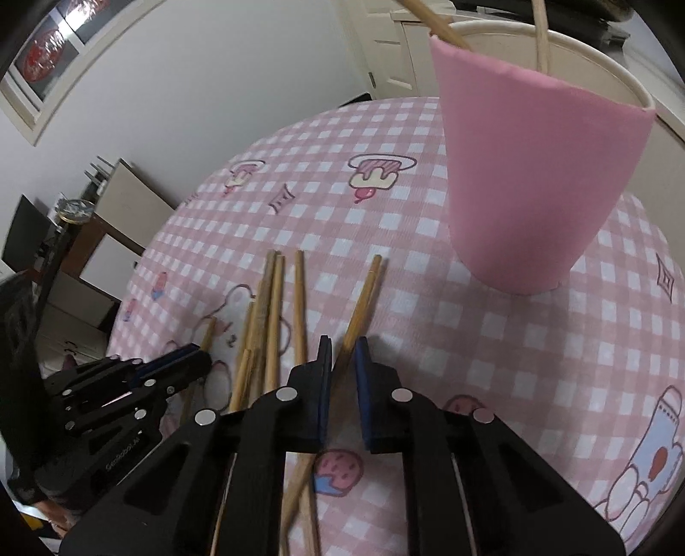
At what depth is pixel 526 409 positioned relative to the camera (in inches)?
3.47

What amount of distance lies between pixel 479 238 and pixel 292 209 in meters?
0.137

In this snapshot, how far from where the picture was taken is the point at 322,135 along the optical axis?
228 millimetres

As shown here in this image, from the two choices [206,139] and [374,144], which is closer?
[374,144]

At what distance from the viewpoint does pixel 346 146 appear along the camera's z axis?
0.207 meters

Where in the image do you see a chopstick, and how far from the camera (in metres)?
(362, 299), 0.136 metres

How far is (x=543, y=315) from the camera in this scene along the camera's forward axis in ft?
0.336

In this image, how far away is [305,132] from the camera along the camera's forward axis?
0.797 feet

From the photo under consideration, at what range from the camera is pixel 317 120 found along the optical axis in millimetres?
248

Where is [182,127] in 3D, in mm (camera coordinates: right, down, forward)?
(-812, -782, 1012)

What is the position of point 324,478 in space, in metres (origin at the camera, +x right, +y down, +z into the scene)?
(-0.008, 0.100, 0.105)

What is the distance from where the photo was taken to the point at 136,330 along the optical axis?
208 millimetres

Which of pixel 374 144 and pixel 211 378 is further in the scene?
pixel 374 144

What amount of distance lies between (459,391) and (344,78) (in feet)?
5.483

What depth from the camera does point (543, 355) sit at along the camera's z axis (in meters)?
0.095

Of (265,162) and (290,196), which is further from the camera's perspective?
(265,162)

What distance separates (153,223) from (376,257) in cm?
120.6

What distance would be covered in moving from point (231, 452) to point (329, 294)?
0.333ft
